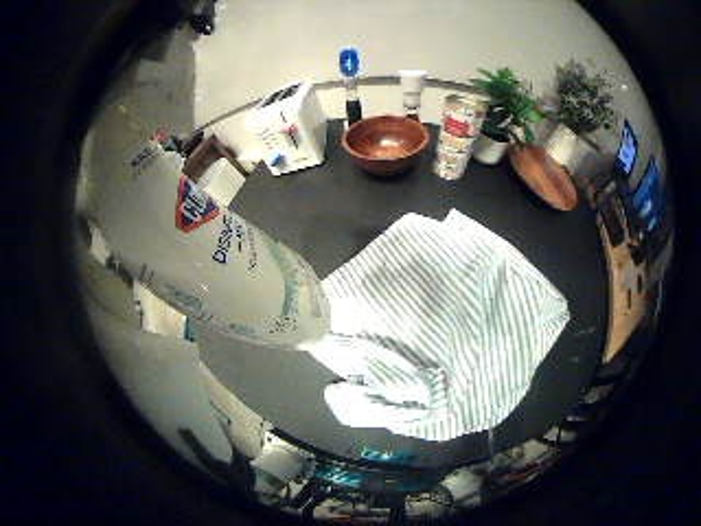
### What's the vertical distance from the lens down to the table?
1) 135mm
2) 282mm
2) 282mm

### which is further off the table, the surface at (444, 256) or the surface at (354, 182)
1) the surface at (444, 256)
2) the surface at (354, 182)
1) the surface at (444, 256)

